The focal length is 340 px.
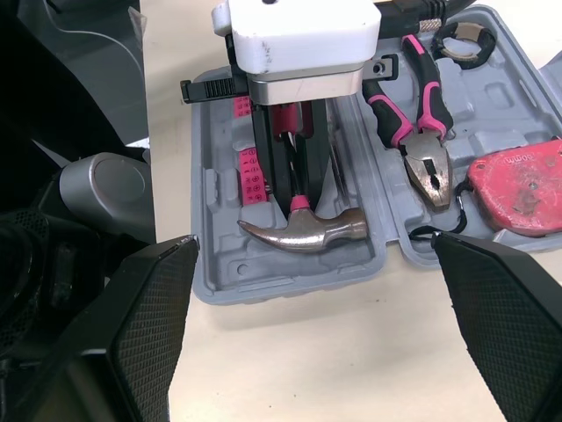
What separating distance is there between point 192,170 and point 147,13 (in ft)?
0.827

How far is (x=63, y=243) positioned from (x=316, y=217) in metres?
0.202

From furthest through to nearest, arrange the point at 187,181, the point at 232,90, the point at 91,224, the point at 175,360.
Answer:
the point at 91,224 > the point at 187,181 > the point at 232,90 > the point at 175,360

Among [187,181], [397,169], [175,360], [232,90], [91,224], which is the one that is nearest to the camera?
[175,360]

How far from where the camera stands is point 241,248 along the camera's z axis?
23.3 cm

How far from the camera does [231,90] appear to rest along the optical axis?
177 millimetres

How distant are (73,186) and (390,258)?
0.312m

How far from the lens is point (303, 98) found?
134mm

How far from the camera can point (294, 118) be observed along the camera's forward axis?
0.621ft

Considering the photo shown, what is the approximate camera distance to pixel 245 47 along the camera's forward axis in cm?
11.3

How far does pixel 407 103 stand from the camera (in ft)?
0.833

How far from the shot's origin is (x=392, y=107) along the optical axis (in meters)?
0.239

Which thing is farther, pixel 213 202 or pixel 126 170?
pixel 126 170

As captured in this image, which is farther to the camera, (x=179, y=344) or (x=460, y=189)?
(x=460, y=189)

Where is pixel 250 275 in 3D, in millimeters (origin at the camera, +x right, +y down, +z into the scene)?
(-20, 40, 225)

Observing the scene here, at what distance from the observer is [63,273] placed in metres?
0.263

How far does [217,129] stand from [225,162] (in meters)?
0.033

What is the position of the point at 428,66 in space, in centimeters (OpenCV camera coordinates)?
(10.7, -10.7, 24.9)

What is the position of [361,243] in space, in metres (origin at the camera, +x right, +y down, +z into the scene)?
(0.051, 0.019, 0.222)

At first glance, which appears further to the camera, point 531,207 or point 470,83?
point 470,83

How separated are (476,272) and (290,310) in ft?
0.506

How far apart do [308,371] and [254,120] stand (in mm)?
150

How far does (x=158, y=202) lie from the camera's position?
10.63 inches
